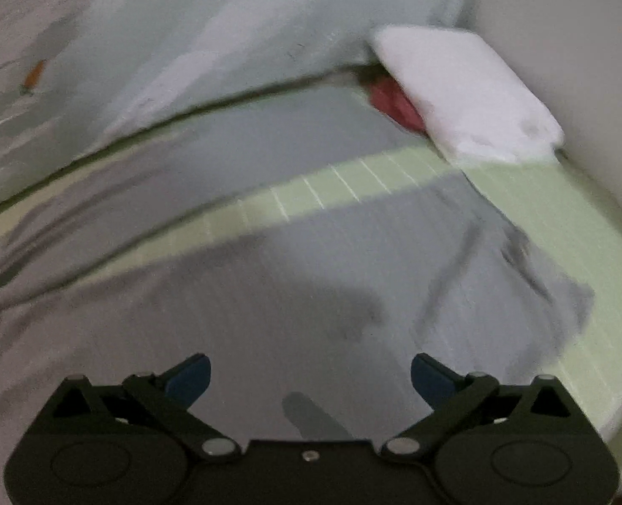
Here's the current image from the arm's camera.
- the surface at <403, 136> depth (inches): 17
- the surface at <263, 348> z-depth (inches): 9
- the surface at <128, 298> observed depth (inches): 10
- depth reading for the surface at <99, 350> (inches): 9
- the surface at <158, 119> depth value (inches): 18
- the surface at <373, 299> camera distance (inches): 10
